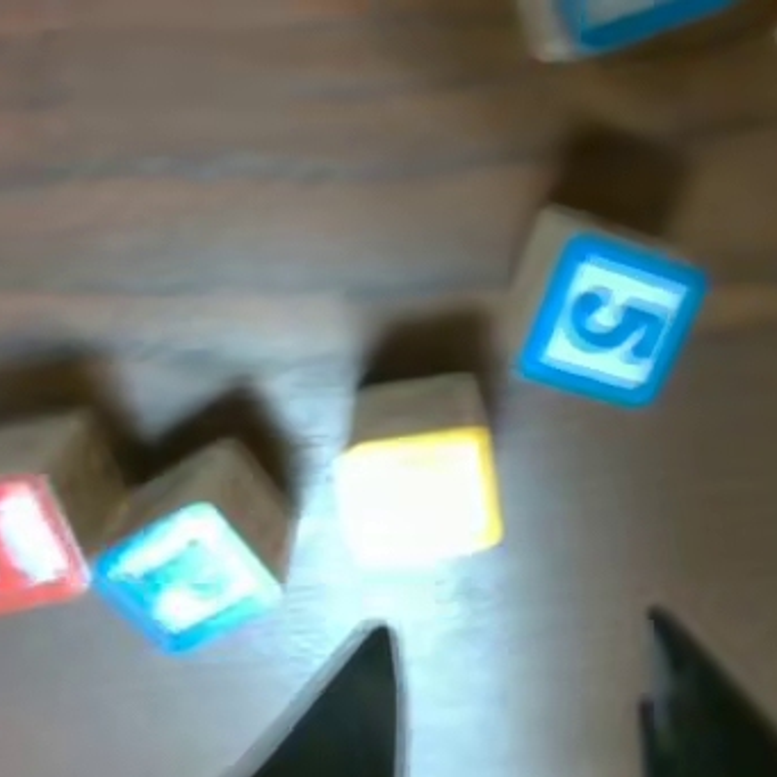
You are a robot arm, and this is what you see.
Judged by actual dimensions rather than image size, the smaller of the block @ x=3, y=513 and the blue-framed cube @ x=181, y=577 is the blue-framed cube.
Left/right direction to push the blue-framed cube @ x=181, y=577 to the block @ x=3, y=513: left.
